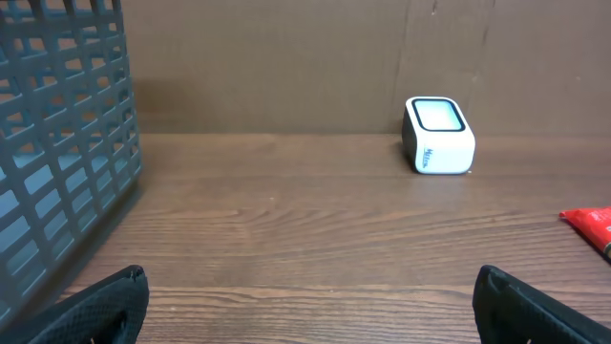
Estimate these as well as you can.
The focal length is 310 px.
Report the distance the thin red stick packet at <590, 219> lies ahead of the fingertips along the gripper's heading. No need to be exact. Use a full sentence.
Projected onto the approach axis, the distance from the fingertips to the thin red stick packet at <590, 219> comes to 9 in.
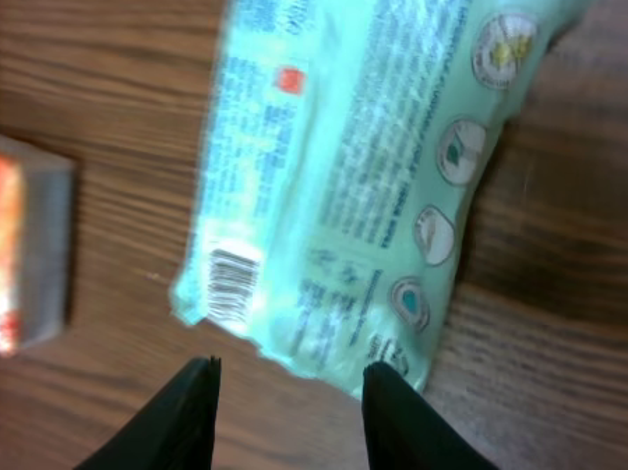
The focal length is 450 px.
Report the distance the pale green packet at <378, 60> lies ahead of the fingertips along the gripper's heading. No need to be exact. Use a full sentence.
Projected onto the approach axis, the distance from the fingertips to the pale green packet at <378, 60> comes to 1 in.
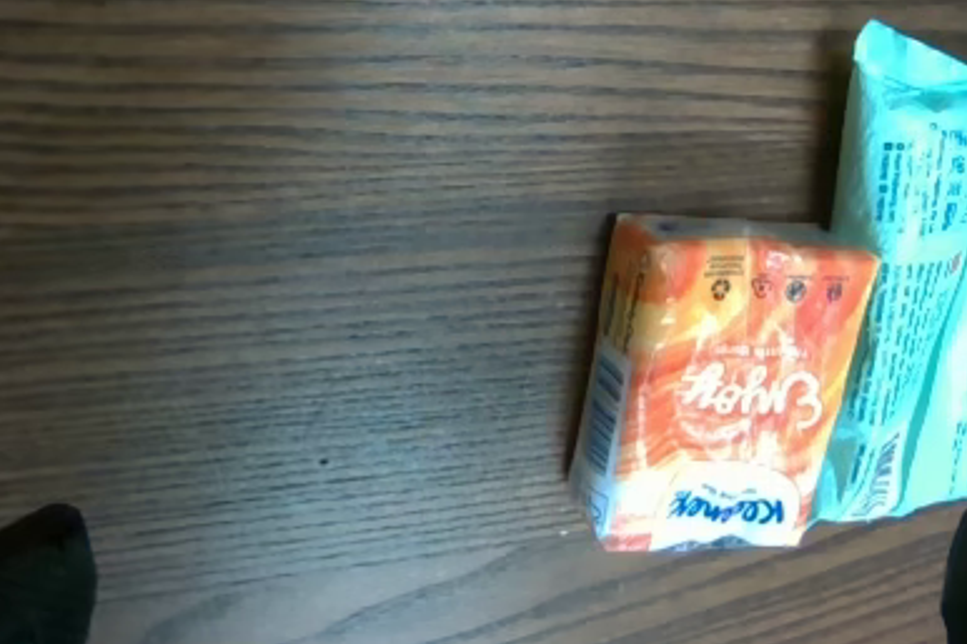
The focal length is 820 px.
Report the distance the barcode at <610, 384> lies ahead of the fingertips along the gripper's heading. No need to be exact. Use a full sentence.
Projected onto the approach axis, the distance from the fingertips to the barcode at <610, 384> comes to 3 in.
